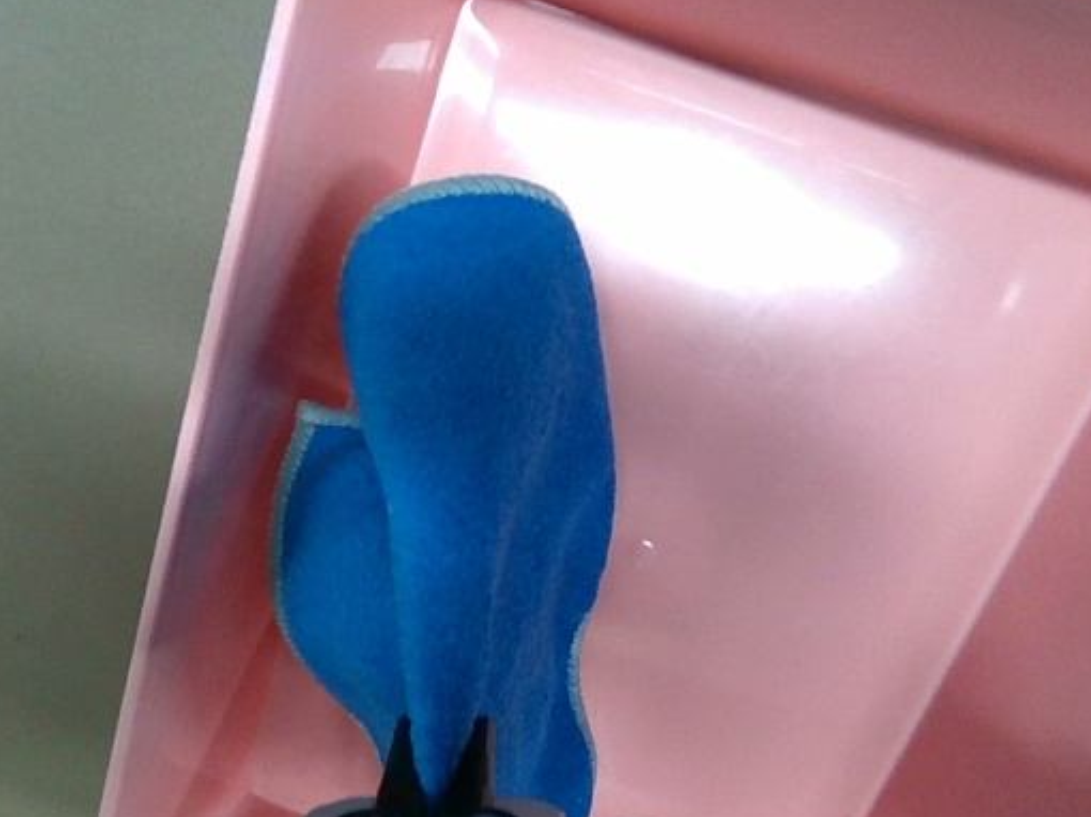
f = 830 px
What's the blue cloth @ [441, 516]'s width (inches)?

3.7 inches.

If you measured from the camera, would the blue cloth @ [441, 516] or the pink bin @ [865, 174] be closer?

The blue cloth.

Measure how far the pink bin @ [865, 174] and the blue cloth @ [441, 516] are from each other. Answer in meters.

0.180 meters.

